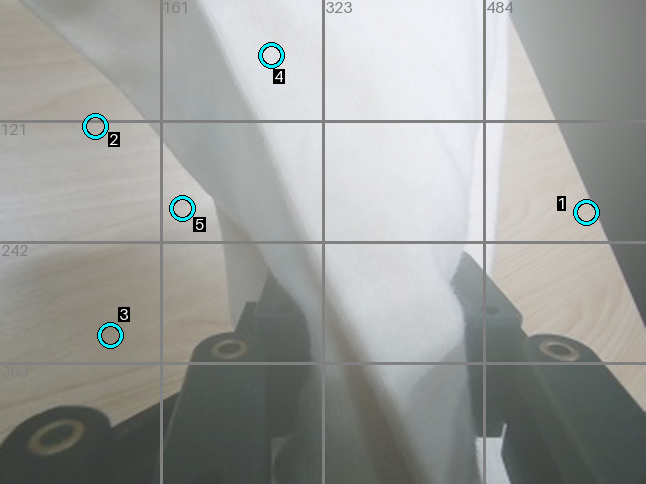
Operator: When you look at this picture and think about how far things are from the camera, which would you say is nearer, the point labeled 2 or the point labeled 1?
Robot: The point labeled 2.
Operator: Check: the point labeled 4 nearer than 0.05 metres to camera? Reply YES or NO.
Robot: NO.
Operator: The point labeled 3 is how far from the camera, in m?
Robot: 0.188 metres.
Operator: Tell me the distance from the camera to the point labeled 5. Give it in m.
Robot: 0.220 metres.
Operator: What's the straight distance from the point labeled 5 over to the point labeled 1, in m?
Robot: 0.385 metres.
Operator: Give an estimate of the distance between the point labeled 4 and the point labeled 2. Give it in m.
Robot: 0.178 metres.
